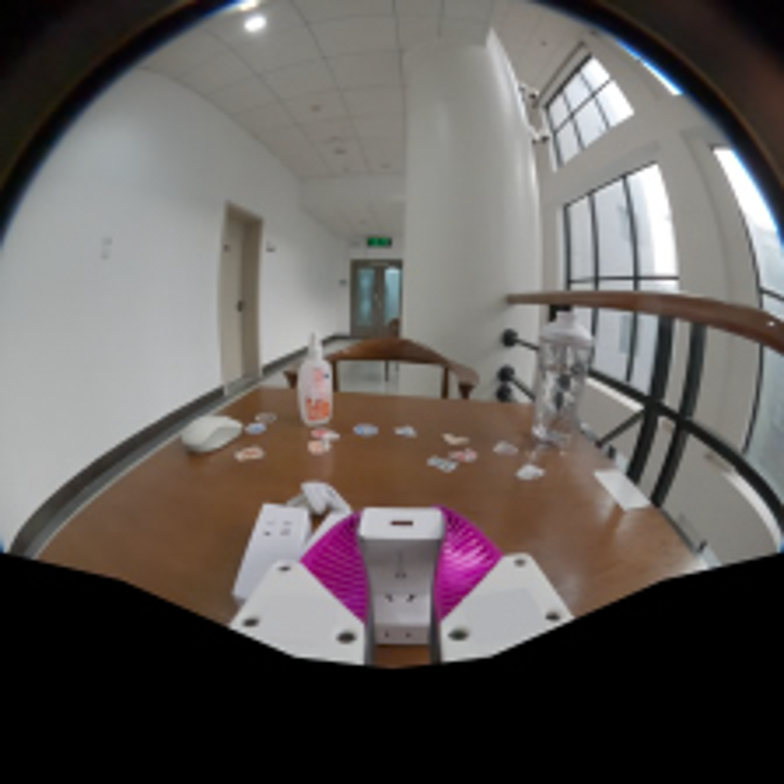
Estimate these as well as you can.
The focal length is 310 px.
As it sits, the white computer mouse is 3.6 centimetres tall.
